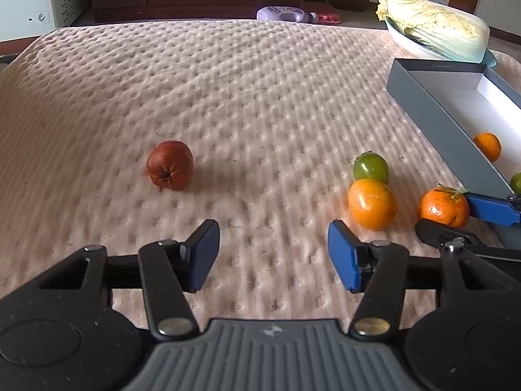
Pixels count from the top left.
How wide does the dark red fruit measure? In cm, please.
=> Approx. 3.3 cm
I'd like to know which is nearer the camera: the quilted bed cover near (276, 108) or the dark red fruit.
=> The dark red fruit
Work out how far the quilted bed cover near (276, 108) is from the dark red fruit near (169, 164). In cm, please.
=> Approx. 13.6 cm
